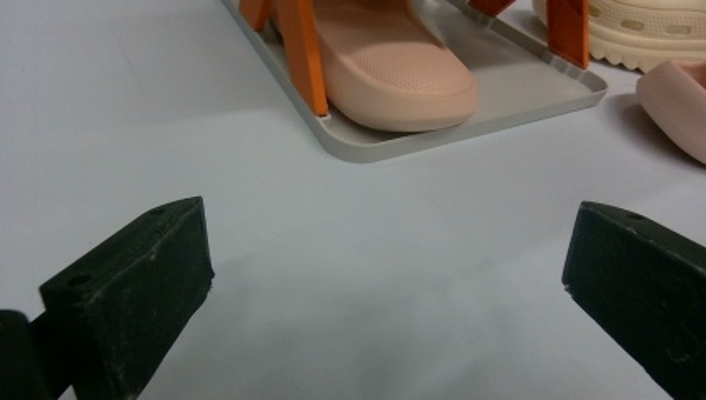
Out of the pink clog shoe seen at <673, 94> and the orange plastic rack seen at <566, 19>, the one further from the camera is the orange plastic rack.
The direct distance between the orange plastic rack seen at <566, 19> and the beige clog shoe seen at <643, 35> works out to 124 mm.
